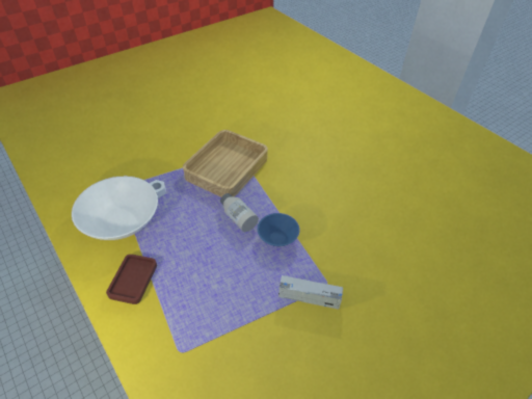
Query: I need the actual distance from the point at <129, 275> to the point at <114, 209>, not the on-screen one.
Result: About 20cm
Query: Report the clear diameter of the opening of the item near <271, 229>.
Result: About 9cm
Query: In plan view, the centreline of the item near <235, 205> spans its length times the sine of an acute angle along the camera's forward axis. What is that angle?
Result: About 52 degrees
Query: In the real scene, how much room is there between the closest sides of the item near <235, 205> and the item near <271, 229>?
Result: About 1cm
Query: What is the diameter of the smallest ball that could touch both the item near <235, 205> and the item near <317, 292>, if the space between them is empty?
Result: About 15cm
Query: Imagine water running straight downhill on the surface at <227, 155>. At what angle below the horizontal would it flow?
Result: About 0 degrees
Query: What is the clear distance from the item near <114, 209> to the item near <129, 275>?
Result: About 4cm
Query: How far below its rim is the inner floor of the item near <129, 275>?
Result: About 1cm
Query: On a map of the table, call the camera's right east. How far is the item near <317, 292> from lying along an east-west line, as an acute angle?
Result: About 12 degrees
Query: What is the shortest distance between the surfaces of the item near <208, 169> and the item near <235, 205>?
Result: About 1cm
